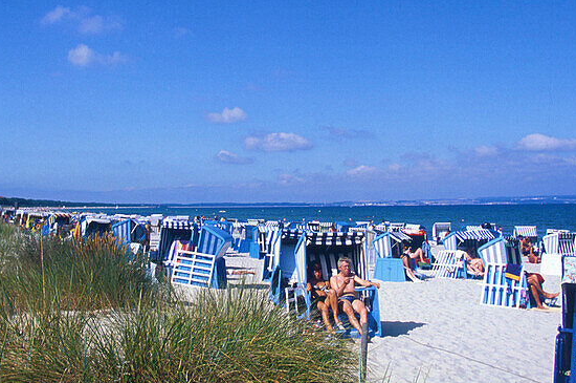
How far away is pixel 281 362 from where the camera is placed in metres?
3.67

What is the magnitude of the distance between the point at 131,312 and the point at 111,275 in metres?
2.78

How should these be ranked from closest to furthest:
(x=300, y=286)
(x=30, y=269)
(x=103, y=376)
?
(x=103, y=376), (x=30, y=269), (x=300, y=286)

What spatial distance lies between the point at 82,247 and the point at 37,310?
10.8 ft

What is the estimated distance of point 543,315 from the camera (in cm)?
1094

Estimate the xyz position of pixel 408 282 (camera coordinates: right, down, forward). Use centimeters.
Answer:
(299, 226, 1535)

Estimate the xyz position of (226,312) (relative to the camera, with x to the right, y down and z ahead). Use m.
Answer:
(-0.43, 0.83, 4.20)

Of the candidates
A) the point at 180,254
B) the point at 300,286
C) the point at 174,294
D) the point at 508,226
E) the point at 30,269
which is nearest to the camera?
the point at 174,294

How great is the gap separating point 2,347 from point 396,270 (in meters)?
13.2

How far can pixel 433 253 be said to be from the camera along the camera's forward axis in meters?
22.4

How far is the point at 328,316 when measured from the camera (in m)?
7.78

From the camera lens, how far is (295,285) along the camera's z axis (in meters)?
8.38

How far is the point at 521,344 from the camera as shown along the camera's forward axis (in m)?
8.44

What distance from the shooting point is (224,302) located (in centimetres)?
450

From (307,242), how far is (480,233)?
46.6 feet

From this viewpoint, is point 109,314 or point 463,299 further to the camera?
point 463,299

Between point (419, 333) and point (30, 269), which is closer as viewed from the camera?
point (30, 269)

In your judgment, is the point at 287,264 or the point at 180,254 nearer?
the point at 287,264

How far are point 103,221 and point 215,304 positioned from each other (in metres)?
18.8

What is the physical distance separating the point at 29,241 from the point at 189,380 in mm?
6728

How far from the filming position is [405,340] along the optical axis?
825 cm

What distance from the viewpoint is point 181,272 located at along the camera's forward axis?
10.8 meters

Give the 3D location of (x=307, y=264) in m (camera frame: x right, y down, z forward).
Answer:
(0.28, 1.11, 9.27)
